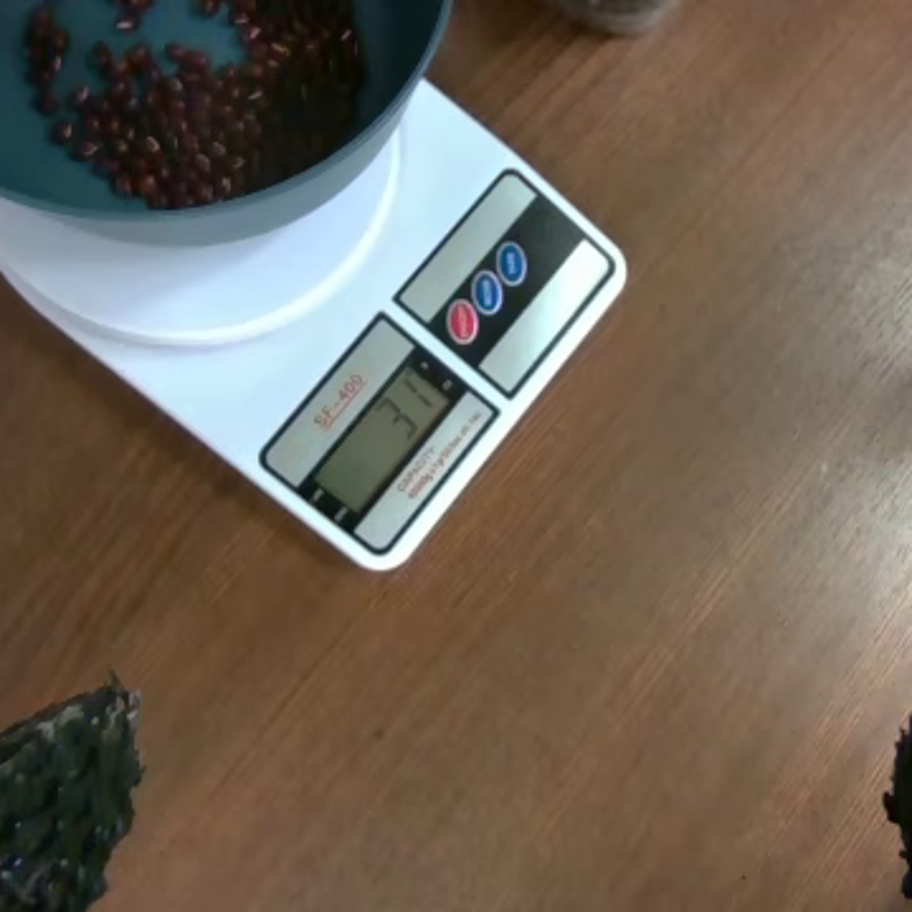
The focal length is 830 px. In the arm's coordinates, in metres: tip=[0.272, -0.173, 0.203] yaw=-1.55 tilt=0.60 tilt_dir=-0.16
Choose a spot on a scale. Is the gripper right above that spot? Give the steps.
Scale: pixel (345, 343)
Where the gripper would land: (457, 626)
Error right in the image ≈ -0.042 m
Error up in the image ≈ 0.099 m
Image right, in the arm's axes = (cos(yaw), sin(yaw)) = (cos(-1.55), sin(-1.55)) = (0.021, -1.000)
Image up, in the arm's axes = (-sin(yaw), cos(yaw)) = (1.000, 0.021)
Move = error right × image right + error up × image up = -0.042 × (0.021, -1.000) + 0.099 × (1.000, 0.021) = (0.098, 0.044) m
New position = tip + move = (0.272, -0.173) + (0.098, 0.044) = (0.370, -0.129) m
Length of the move = √(0.098² + 0.044²) = 0.107 m
Lined up (within 0.02 m)? 0.107 ≥ 0.02, so no
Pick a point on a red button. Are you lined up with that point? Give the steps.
Red button: pixel (464, 317)
Where the gripper would land: (457, 626)
Error right in the image ≈ -0.001 m
Error up in the image ≈ 0.111 m
Image right, in the arm's axes = (cos(yaw), sin(yaw)) = (cos(-1.55), sin(-1.55)) = (0.021, -1.000)
Image up, in the arm's axes = (-sin(yaw), cos(yaw)) = (1.000, 0.021)
Move = error right × image right + error up × image up = -0.001 × (0.021, -1.000) + 0.111 × (1.000, 0.021) = (0.111, 0.003) m
New position = tip + move = (0.272, -0.173) + (0.111, 0.003) = (0.383, -0.170) m
Length of the move = √(0.111² + 0.003²) = 0.111 m
Lined up (within 0.02 m)? 0.111 ≥ 0.02, so no
